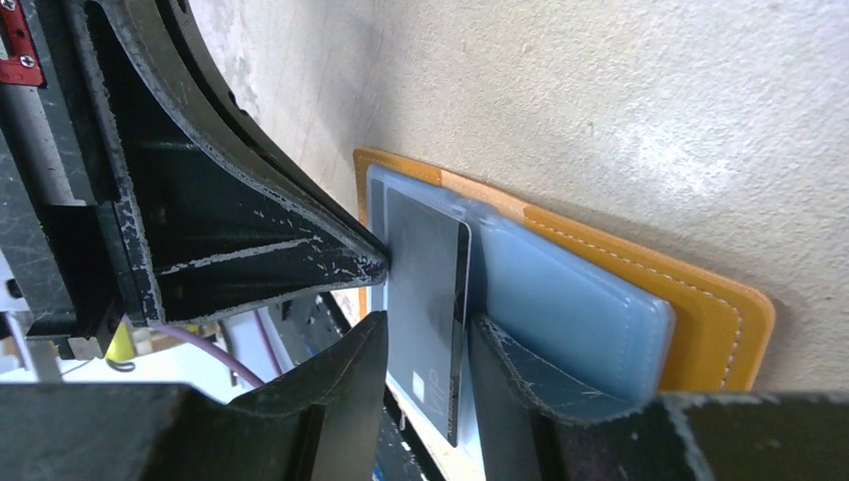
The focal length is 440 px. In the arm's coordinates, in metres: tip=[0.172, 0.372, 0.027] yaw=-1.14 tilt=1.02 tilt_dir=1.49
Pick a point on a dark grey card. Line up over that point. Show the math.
Dark grey card: pixel (426, 271)
Where the gripper would land: (440, 318)
Gap right in the image ≈ -0.010 m
Gap up in the image ≈ 0.014 m
Image right, in the arm's axes = (cos(yaw), sin(yaw)) = (cos(-1.14), sin(-1.14)) = (0.418, -0.909)
Image up, in the arm's axes = (-sin(yaw), cos(yaw)) = (0.909, 0.418)
Move = gap right * image right + gap up * image up = -0.010 * (0.418, -0.909) + 0.014 * (0.909, 0.418) = (0.009, 0.015) m
Target = tip + move = (0.172, 0.372) + (0.009, 0.015) = (0.181, 0.387) m
Distance to move = sqrt(0.009^2 + 0.015^2) = 0.017 m
Lined up before moving (within 0.02 m)? 0.017 < 0.02, so yes
